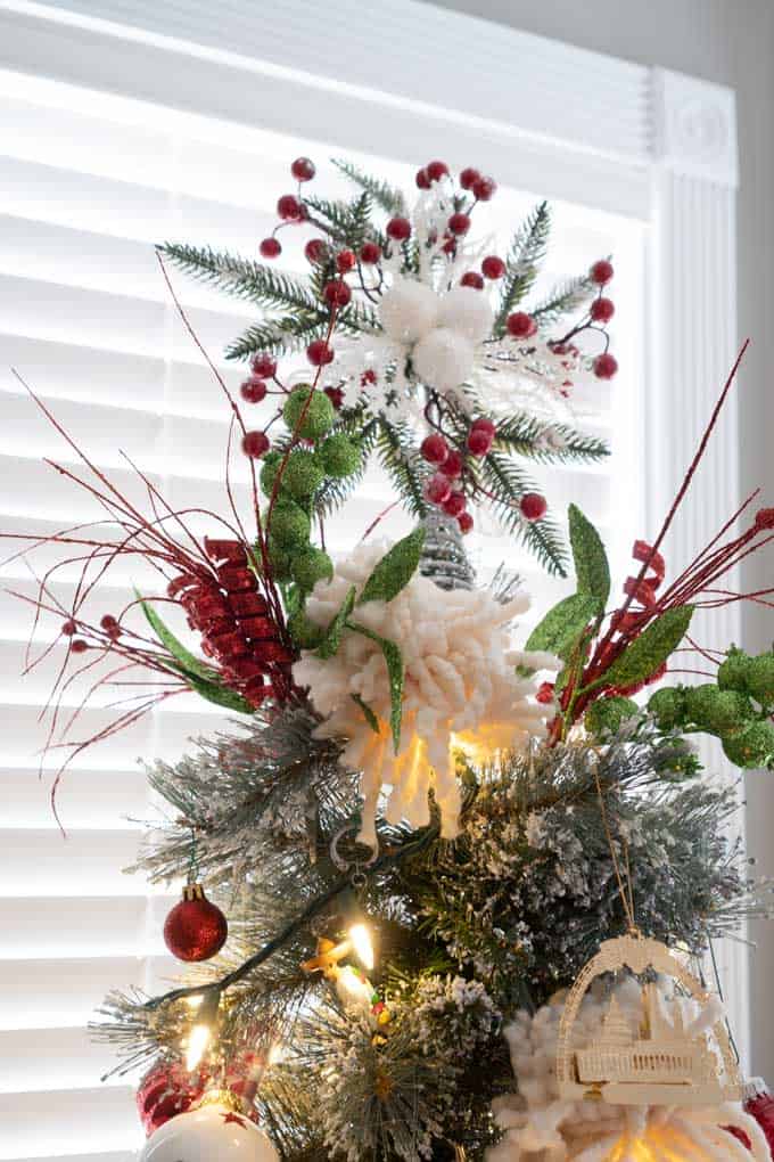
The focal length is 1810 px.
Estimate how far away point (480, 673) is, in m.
1.28
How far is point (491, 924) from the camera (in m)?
1.34
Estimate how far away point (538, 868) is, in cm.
132.8
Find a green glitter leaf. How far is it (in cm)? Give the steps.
Position in the image: (393, 676)
Opposite edges: (367, 627), (397, 752)
Span in pixels = √((397 − 367)² + (752 − 627)²) = 129 px
True span ≈ 8.9 cm
Distance = focal length × true span ÷ span in pixels = 1810 × 8.9 ÷ 129 = 124.9 cm
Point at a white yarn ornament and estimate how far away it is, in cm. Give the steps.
Position in the image: (433, 688)
Opposite edges: (387, 546), (452, 836)
Span in pixels = √((452 − 387)² + (836 − 546)²) = 297 px
True span ≈ 21.2 cm
Distance = focal length × true span ÷ span in pixels = 1810 × 21.2 ÷ 297 = 129.2 cm
